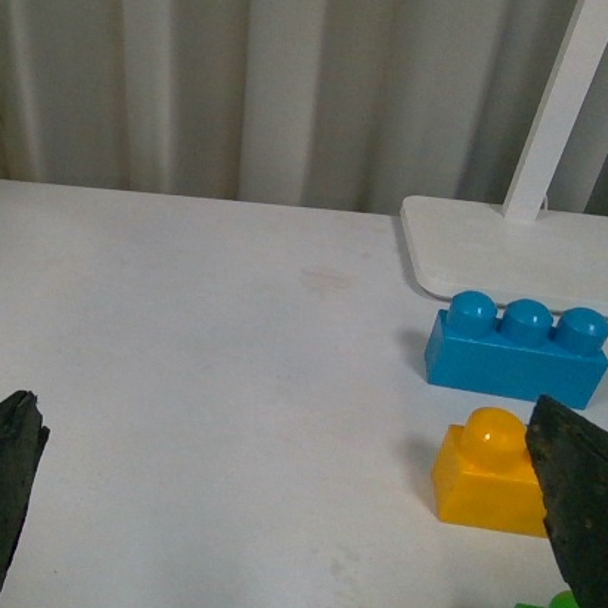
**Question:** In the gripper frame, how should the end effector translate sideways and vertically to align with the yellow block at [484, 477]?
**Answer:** Right 11.0 centimetres and down 13.6 centimetres.

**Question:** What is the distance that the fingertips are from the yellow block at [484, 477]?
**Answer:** Approx. 20.9 centimetres.

